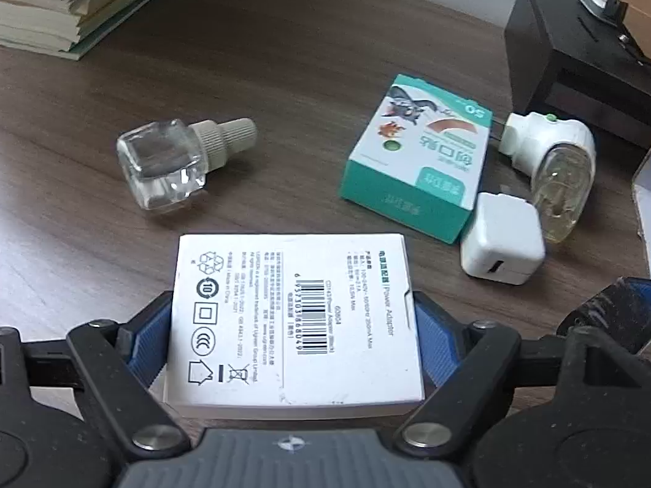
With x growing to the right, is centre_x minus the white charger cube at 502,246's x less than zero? Yes.
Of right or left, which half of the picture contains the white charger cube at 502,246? Right.
